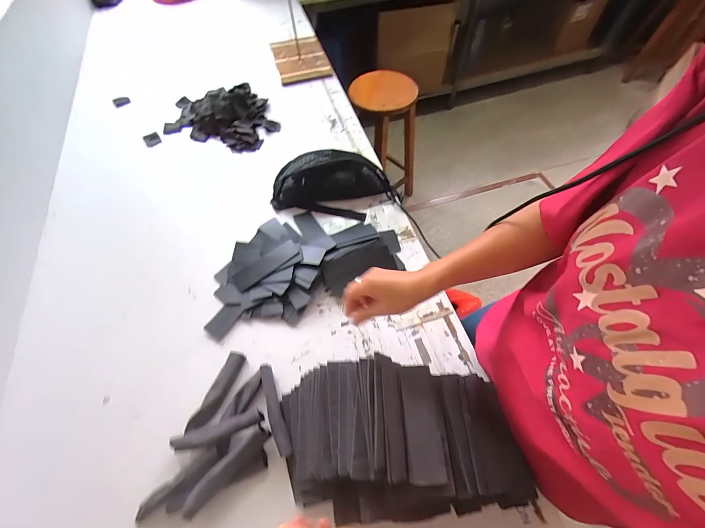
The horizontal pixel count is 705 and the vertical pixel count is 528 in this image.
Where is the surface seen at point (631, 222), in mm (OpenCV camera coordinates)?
(215, -32, 242)

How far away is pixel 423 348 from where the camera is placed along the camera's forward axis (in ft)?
1.99

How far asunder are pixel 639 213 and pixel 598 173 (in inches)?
2.89

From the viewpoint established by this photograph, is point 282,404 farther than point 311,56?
No

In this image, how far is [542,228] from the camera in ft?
1.34

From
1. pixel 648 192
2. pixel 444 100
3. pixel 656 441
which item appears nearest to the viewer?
pixel 656 441

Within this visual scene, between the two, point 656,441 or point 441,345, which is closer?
point 656,441

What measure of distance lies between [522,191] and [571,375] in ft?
5.72

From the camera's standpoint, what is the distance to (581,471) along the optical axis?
11.56 inches

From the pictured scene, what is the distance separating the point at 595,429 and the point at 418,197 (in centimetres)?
169.4

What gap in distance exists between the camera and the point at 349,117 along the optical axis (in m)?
0.98

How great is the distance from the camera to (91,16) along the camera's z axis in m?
1.33

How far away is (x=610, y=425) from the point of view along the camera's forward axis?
235mm

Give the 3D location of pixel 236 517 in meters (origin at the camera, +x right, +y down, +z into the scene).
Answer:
(-0.182, 0.399, 0.495)

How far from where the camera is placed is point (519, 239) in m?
0.42

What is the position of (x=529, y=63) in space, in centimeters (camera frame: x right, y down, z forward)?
(123.5, -140.3, 219.6)

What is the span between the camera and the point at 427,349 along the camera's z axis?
0.61 m

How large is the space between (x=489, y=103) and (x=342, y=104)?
64.02 inches

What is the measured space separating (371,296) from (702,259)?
1.078 feet

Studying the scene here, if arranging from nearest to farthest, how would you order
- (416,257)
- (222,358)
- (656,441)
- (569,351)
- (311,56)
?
(656,441) < (569,351) < (222,358) < (416,257) < (311,56)

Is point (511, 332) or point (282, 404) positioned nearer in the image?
point (511, 332)

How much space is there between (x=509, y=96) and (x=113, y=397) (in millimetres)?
2682

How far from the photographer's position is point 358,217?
0.78 meters
